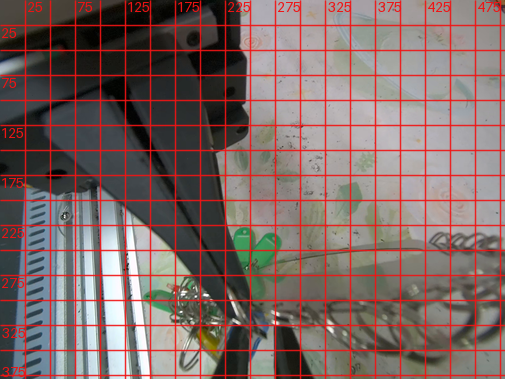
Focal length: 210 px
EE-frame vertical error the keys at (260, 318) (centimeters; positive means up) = 1
